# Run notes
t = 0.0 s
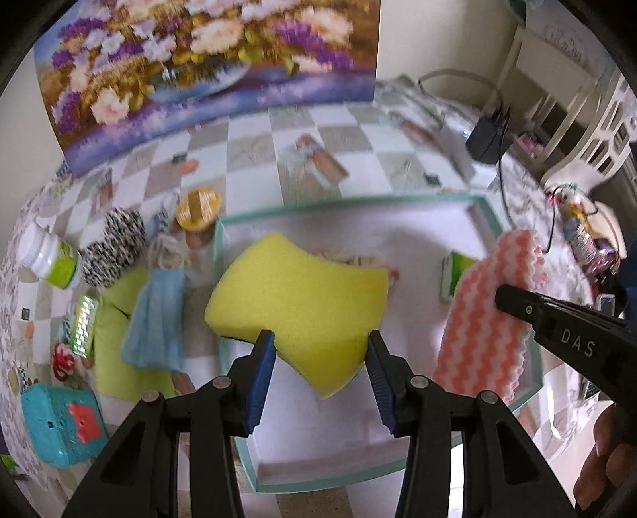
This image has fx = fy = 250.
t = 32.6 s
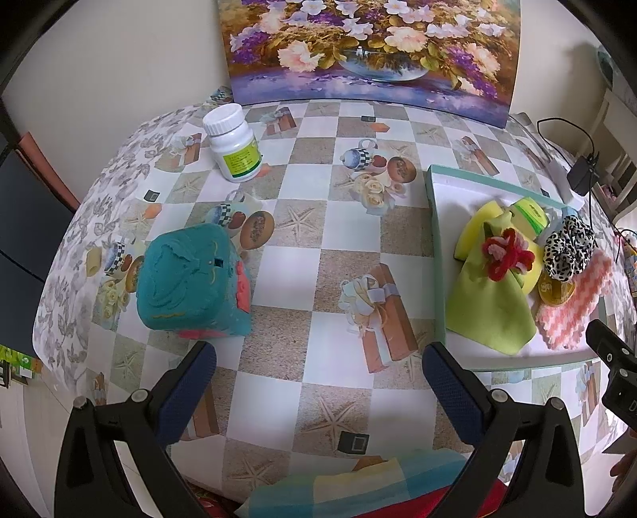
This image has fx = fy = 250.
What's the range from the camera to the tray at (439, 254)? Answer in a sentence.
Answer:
The tray at (439, 254) has a depth from the camera of 214 mm.
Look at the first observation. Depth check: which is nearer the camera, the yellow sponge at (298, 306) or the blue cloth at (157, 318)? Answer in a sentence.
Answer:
Of the yellow sponge at (298, 306) and the blue cloth at (157, 318), the camera is closer to the yellow sponge.
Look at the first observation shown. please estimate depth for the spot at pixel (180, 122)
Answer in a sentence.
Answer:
Along the camera's viewing axis, the spot at pixel (180, 122) is 297 mm out.
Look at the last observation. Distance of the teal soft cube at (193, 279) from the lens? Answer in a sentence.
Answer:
The camera sees the teal soft cube at (193, 279) at a depth of 154 mm.
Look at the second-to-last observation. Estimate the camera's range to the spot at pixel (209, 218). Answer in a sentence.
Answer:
The photo places the spot at pixel (209, 218) at a depth of 225 mm.
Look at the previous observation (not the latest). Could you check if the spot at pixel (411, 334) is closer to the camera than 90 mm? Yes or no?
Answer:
no
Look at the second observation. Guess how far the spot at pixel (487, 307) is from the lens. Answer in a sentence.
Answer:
The spot at pixel (487, 307) appears at a camera distance of 187 mm.
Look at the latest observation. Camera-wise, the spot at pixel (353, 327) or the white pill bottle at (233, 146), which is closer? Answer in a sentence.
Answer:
The spot at pixel (353, 327) and the white pill bottle at (233, 146) differ in depth, and the closer of them is the spot at pixel (353, 327).
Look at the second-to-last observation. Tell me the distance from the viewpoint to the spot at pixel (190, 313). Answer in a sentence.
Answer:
From the lens, the spot at pixel (190, 313) is about 204 mm away.
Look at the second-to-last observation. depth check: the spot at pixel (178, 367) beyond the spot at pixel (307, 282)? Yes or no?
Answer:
yes
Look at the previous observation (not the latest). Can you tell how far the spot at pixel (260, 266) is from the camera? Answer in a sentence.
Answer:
The camera sees the spot at pixel (260, 266) at a depth of 149 mm.
